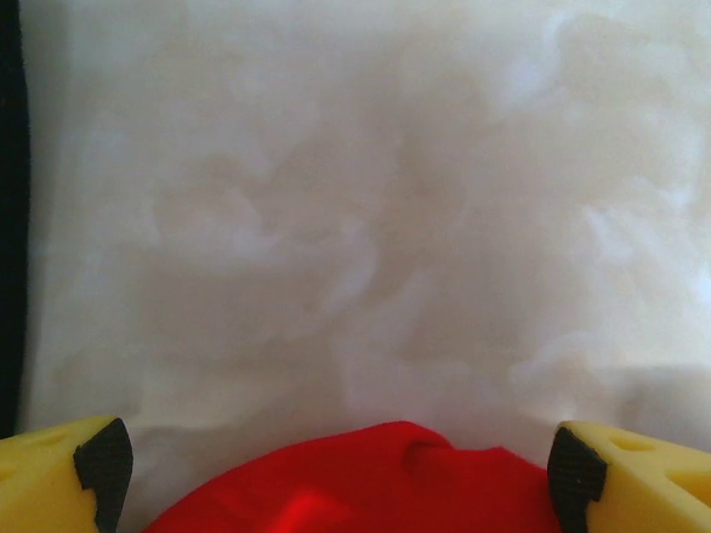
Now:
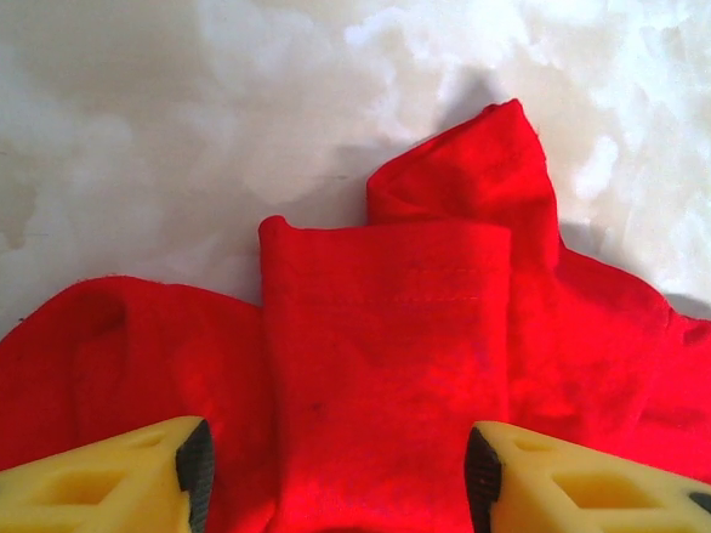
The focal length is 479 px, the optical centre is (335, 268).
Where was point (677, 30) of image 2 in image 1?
out of view
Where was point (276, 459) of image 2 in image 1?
out of view
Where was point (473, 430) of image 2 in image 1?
on the gripper
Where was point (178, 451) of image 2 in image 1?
on the gripper
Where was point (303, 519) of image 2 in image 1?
out of view
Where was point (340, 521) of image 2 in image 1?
out of view
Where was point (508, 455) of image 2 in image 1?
on the gripper
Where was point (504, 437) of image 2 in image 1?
on the gripper
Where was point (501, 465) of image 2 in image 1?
on the gripper
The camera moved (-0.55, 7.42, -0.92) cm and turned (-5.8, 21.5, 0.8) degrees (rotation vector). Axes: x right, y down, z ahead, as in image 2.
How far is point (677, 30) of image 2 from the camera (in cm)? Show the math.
In image 1: out of view, so can't triangulate
Estimated depth ≈ 18.0 cm
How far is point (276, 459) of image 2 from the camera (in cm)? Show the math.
In image 1: out of view, so can't triangulate
Estimated depth ≈ 10.4 cm
